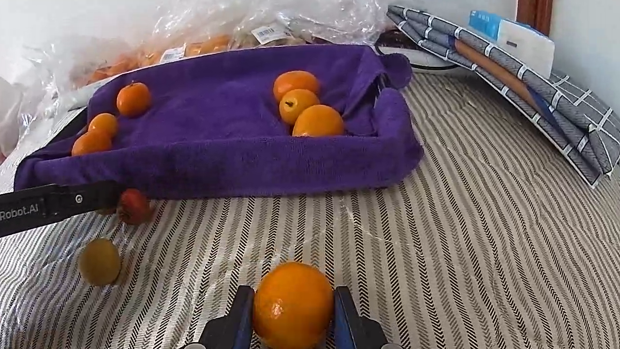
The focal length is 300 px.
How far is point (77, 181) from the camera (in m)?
0.20
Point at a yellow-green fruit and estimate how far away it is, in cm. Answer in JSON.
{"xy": [97, 264], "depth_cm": 14.1}
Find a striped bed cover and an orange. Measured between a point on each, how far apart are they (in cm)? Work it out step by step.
Striped bed cover: at (493, 259), depth ≈ 13.6 cm
Orange: at (293, 296), depth ≈ 10.1 cm
Difference in the image plane ≈ 11.0 cm
Depth difference = 13.6 − 10.1 = 3.5 cm
Total distance = √(difference in the image plane² + depth difference²) = √(11.0² + 3.5²) = 11.5 cm
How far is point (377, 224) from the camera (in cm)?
16.1
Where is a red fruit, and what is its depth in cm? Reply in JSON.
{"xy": [132, 204], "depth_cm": 17.1}
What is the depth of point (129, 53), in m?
0.43
